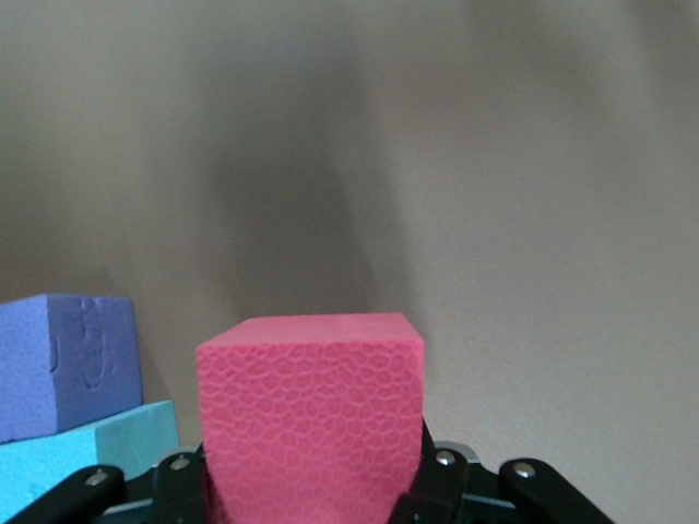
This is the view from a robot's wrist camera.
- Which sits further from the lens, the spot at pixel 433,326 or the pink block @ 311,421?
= spot at pixel 433,326
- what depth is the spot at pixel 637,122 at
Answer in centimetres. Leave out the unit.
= 21.9
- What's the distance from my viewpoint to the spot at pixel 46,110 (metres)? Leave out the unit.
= 0.257
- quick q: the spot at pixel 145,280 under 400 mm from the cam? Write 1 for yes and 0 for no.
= 1
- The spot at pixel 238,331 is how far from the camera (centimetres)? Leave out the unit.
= 13.0
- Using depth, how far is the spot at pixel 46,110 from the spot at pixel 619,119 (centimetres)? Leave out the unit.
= 33.1
